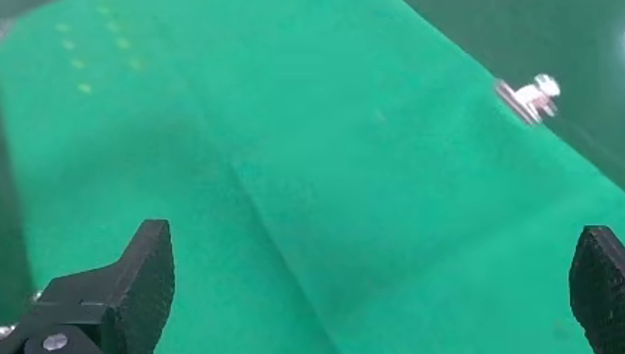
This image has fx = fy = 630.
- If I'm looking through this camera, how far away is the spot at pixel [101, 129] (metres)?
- Around 0.899 meters
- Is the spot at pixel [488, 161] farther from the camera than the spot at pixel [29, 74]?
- No
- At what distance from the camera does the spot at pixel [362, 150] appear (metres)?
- Around 0.753 meters
